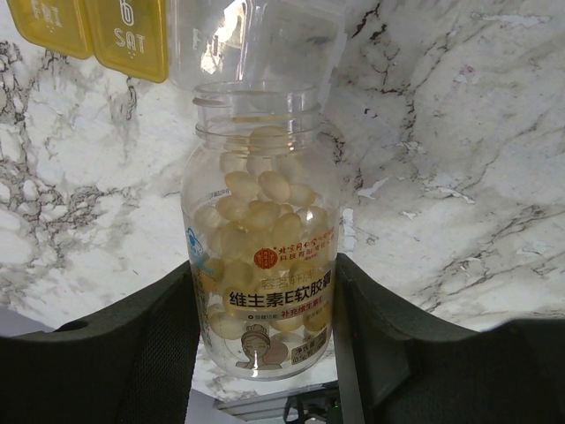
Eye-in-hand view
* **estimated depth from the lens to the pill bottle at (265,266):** 10.0 cm
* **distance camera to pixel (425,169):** 15.9 cm
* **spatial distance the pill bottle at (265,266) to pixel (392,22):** 9.5 cm
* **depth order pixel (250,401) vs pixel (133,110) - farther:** Pixel (250,401)
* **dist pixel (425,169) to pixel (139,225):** 19.0 cm
